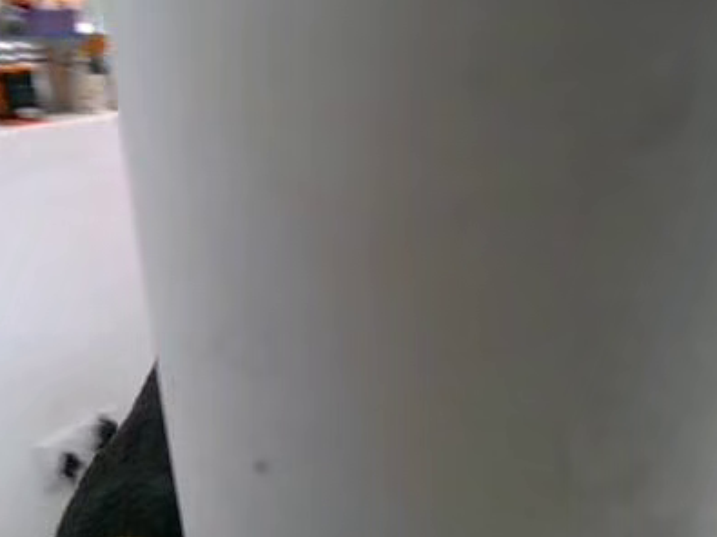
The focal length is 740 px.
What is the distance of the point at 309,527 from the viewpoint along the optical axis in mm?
58

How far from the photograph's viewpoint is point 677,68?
0.042 metres

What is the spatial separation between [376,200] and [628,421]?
0.93 inches

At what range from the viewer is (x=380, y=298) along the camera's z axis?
4.8 cm

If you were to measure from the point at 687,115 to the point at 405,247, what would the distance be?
0.018 m

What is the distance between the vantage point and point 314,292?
0.163 ft

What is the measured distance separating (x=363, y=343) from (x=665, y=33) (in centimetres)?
2.6

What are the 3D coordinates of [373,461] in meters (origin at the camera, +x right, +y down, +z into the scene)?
(0.001, 0.014, 0.053)

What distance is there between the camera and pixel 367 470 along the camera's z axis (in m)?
0.053

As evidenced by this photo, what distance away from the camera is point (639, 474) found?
0.053 meters

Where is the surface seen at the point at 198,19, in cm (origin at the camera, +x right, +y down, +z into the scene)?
(-1.0, -1.6, 4.7)

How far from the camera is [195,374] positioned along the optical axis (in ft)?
0.194

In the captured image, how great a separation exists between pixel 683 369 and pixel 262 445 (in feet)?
0.103

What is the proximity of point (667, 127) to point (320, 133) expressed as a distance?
2.0 centimetres

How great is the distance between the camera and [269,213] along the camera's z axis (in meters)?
0.049

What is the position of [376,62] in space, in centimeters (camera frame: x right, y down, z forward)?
(0.1, -1.2, 4.3)

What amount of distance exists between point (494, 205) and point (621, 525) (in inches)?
1.11

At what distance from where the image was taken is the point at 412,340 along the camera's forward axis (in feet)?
0.159
